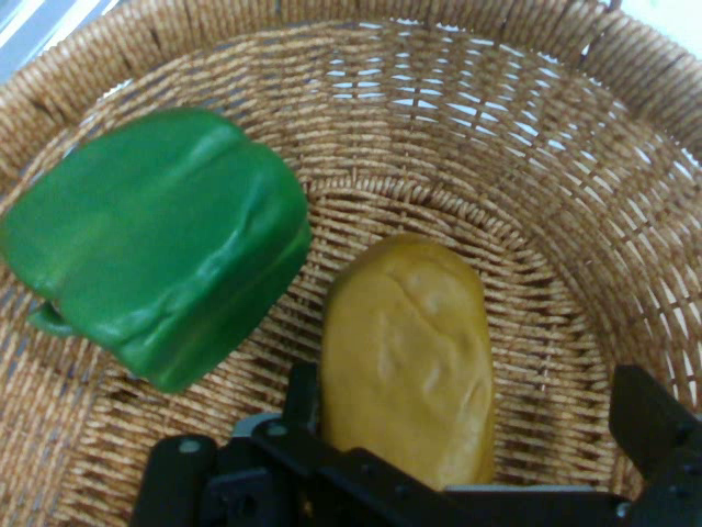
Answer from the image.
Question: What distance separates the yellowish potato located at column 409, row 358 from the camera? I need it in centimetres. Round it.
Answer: About 16 centimetres from the camera.

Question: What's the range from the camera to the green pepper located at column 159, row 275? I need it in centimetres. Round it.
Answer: 16 centimetres from the camera.

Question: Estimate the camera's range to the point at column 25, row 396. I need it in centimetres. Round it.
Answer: The camera is 20 centimetres from the point at column 25, row 396.

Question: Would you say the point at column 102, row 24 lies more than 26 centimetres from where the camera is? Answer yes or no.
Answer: no

